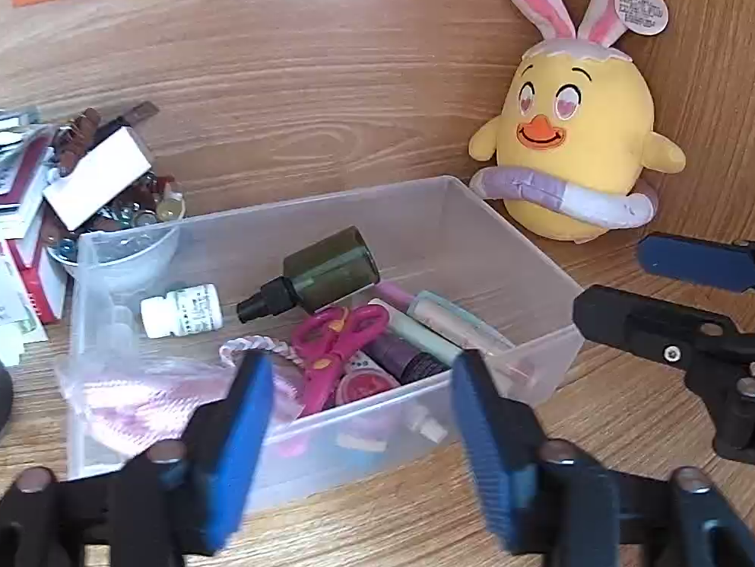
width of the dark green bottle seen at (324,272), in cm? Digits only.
4
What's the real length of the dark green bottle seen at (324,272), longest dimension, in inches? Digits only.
4
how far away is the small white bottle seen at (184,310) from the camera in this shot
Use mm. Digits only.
271
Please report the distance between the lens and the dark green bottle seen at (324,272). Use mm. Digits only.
291
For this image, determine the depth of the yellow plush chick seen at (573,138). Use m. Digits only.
0.34
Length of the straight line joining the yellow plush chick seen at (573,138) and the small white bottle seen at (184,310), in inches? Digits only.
12
